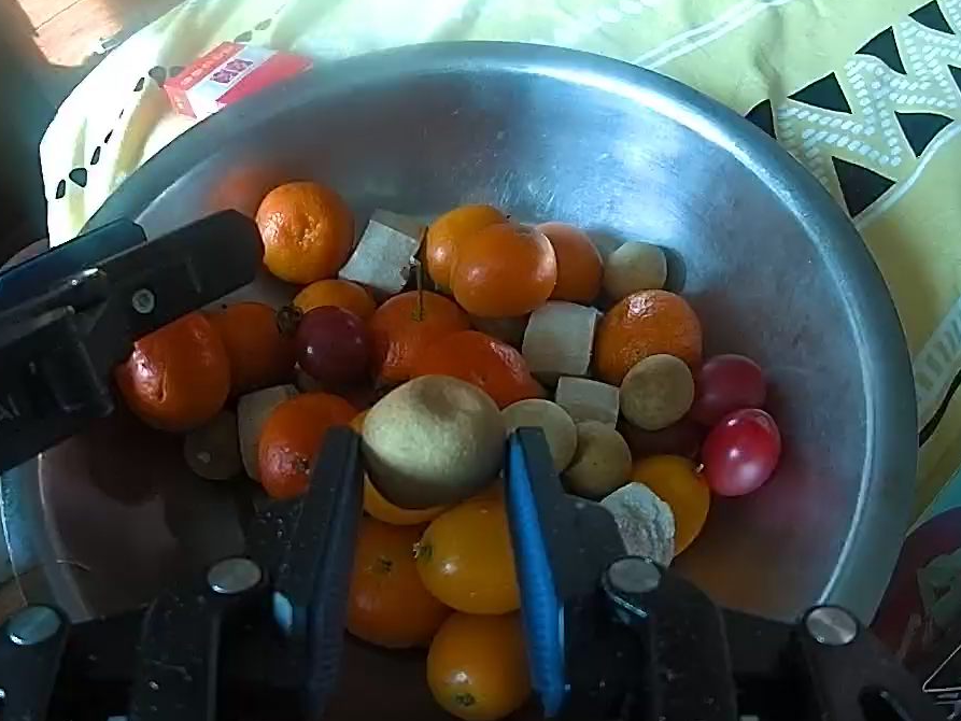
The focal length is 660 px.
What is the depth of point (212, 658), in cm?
6.3
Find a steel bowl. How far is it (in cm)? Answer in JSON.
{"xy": [811, 255], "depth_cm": 19.4}
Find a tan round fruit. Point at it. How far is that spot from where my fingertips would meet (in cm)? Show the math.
Where the fingertips would meet: at (428, 475), depth ~ 12.9 cm
Tan round fruit: at (432, 440), depth ~ 11.1 cm
Forward = object depth - fingertip depth = 11.1 - 12.9 = -1.8 cm
Right of the fingertips ~ 0.1 cm
Down from the fingertips ~ -1.1 cm
Total distance = sqrt(forward**2 + right**2 + down**2) = sqrt((-1.8)**2 + 0.1**2 + (-1.1)**2) = 2.1 cm
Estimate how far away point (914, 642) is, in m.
0.137
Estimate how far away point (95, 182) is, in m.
0.373
